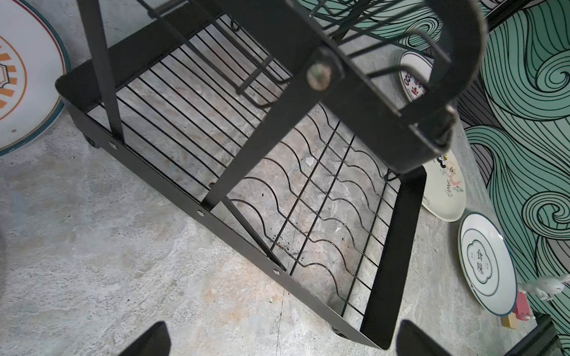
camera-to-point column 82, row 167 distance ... 24.5 cm
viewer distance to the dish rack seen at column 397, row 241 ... 35.0 cm
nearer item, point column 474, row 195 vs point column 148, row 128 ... Point column 148, row 128
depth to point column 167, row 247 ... 25.5 cm
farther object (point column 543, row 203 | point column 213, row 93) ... Point column 543, row 203
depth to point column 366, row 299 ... 34.8 cm
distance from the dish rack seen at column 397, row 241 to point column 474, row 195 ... 38.8 cm
